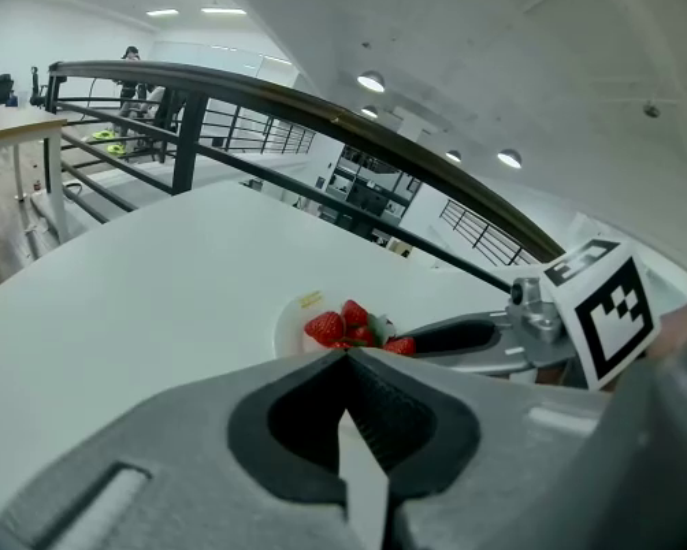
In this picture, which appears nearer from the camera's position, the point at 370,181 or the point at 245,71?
the point at 245,71

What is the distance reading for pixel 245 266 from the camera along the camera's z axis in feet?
0.813

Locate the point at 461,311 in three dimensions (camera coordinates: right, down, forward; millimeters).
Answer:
(264, 86, 426)

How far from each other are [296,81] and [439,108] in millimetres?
3784

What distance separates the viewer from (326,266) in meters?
0.330

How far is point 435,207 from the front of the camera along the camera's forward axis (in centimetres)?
778.1

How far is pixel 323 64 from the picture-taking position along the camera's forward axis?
11.080ft

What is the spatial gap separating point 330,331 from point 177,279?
168 mm

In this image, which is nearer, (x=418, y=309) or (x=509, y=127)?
(x=418, y=309)

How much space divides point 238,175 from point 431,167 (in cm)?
377.1

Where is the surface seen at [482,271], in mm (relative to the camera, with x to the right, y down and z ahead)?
(481, -2, 638)

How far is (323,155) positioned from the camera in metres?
6.975

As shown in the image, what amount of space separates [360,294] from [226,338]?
19.4 centimetres

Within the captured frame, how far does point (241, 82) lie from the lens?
1.221ft

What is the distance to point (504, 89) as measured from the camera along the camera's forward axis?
236.9 centimetres

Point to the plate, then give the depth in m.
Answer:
[289,323], 0.194 m

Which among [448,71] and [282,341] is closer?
[282,341]

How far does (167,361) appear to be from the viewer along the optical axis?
0.129 meters
